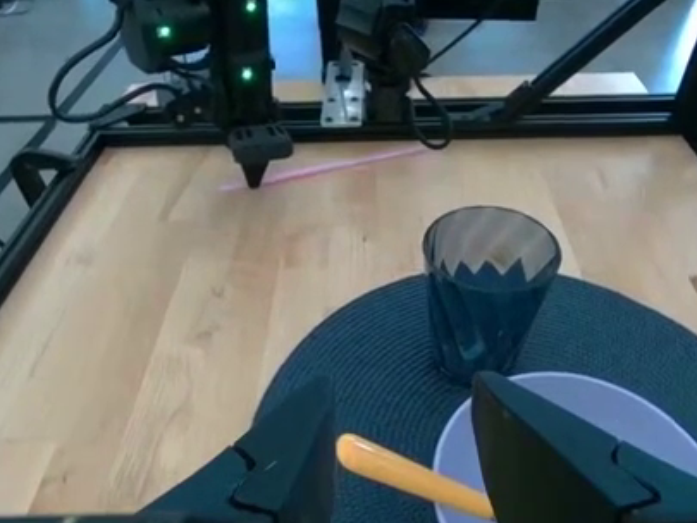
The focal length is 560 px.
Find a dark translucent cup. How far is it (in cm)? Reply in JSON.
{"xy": [491, 248], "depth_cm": 40.9}
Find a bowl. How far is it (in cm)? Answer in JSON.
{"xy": [594, 399], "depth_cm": 33.3}
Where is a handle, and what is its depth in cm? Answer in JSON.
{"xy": [372, 461], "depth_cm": 25.4}
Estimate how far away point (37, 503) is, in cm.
37.3
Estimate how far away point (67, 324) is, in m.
0.490
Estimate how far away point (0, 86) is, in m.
2.863
